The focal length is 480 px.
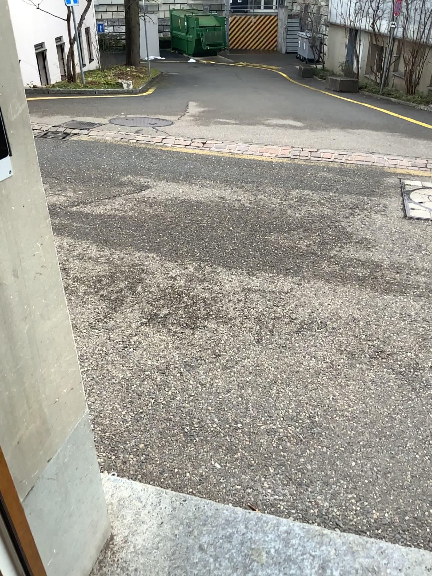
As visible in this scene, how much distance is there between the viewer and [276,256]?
138 inches

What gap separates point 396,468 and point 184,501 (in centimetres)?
87

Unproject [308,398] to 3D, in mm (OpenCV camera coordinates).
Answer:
(434, 543, 2229)

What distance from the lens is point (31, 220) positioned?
899 mm

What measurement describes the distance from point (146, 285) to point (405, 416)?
1686 millimetres

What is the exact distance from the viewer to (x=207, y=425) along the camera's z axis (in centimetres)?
207

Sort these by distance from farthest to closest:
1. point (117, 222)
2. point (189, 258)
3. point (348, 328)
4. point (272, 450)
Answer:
1. point (117, 222)
2. point (189, 258)
3. point (348, 328)
4. point (272, 450)

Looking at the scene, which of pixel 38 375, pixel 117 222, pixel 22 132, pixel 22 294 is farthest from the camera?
pixel 117 222

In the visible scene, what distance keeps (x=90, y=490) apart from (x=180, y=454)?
626 mm

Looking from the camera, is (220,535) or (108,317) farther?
(108,317)

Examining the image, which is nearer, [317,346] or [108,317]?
[317,346]

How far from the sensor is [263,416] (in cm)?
212

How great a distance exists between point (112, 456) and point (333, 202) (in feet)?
11.0

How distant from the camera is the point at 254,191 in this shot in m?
4.70

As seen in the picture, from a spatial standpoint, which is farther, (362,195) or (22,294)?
(362,195)

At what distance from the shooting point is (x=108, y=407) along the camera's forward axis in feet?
6.95

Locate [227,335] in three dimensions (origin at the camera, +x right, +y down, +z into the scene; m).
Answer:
(0.07, 0.30, 2.64)

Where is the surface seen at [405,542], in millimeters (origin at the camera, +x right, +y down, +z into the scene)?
(641, 879, 1614)

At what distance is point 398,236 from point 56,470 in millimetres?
3420

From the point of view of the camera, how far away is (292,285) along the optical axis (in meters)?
3.13

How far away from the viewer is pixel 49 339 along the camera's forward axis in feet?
3.34

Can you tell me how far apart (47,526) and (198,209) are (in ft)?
11.0

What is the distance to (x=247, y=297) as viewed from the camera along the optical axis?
2.99 metres
